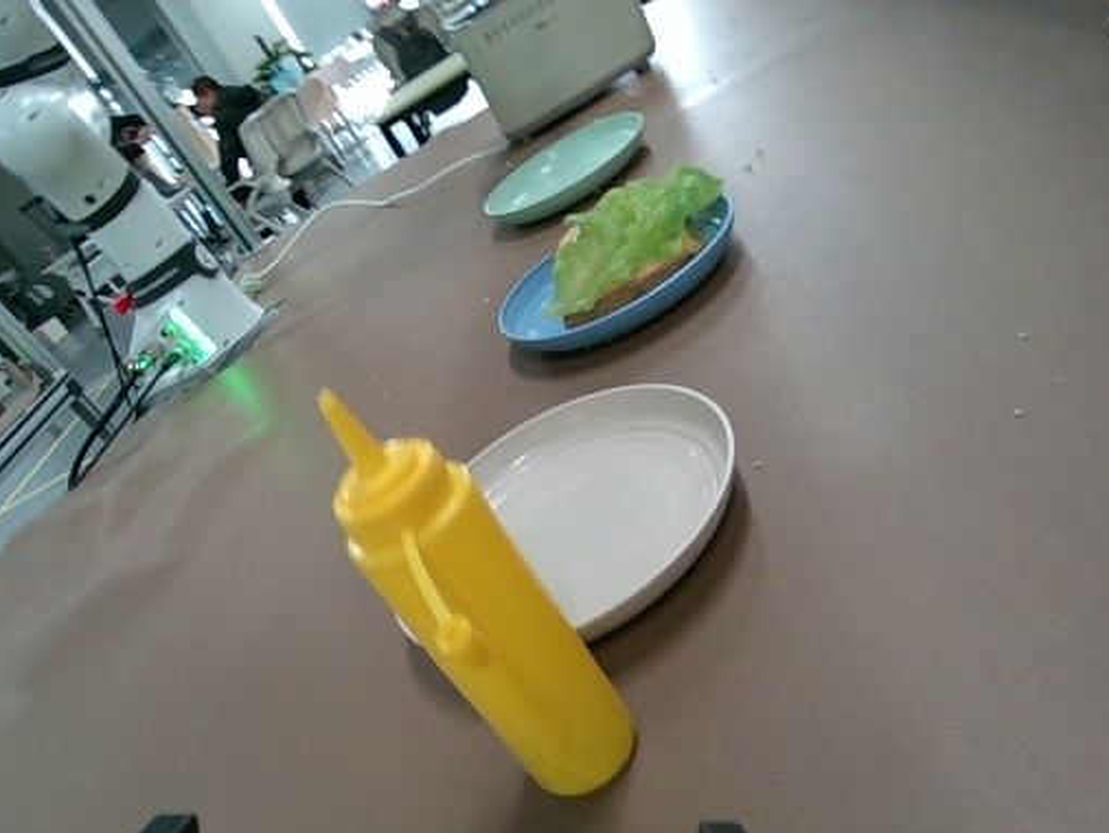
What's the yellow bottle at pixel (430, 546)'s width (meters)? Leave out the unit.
0.043

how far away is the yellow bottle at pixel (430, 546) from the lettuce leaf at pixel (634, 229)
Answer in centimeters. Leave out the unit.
47.6

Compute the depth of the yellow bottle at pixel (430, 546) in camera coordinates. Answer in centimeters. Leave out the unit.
25.7

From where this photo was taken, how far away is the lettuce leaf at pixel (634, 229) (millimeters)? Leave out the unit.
652

